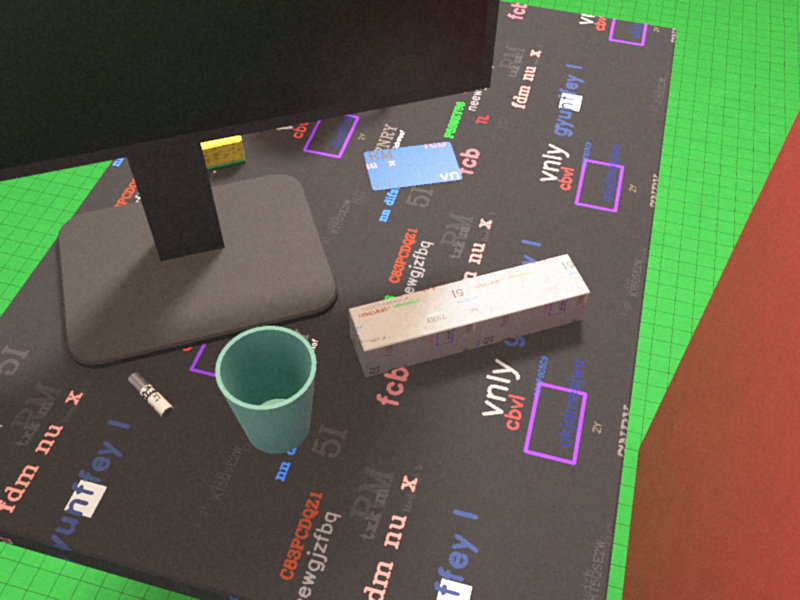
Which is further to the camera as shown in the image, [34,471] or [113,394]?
[113,394]

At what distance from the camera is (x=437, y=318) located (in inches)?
25.63

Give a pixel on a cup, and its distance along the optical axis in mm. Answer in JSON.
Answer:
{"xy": [269, 380], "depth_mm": 627}

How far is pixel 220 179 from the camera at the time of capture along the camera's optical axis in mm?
797

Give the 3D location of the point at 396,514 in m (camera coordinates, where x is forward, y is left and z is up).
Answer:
(0.590, 0.002, -0.149)

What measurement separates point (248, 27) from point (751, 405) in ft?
2.214

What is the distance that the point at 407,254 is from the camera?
740mm

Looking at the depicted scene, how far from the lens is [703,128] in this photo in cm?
224.9

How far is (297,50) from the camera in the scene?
590 mm

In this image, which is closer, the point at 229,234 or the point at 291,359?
the point at 291,359

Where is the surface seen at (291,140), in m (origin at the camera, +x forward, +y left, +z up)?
(0.832, 0.107, 0.157)

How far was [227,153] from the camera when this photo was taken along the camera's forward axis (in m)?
0.792

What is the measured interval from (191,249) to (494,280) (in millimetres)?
258

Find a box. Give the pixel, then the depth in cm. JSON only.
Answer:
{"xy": [467, 314], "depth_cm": 65.4}

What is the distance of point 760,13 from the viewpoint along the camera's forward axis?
258.4 cm

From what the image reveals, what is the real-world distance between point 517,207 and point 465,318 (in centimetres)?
17.0

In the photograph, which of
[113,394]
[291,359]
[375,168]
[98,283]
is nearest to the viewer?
[291,359]

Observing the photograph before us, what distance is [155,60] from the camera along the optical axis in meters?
0.563

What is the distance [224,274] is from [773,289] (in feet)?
1.995
